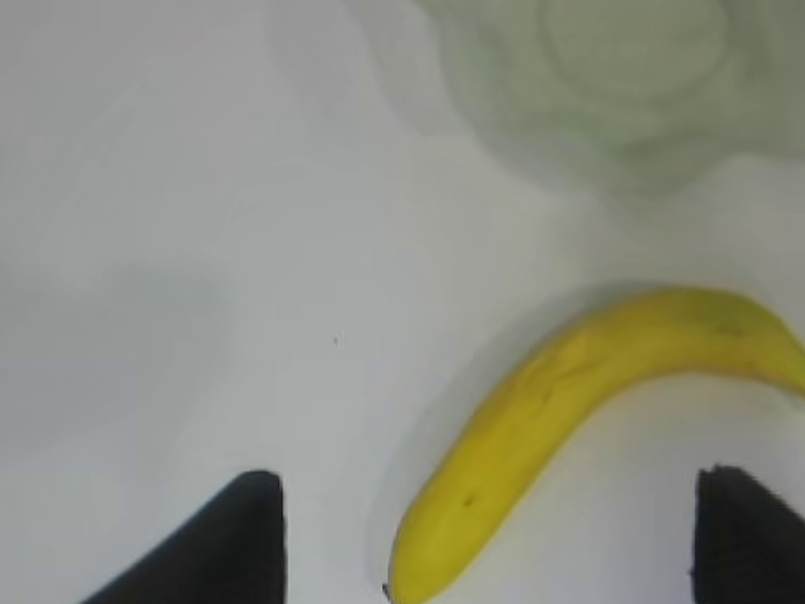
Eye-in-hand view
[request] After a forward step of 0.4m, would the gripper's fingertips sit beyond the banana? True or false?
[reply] true
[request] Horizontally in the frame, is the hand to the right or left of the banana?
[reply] left
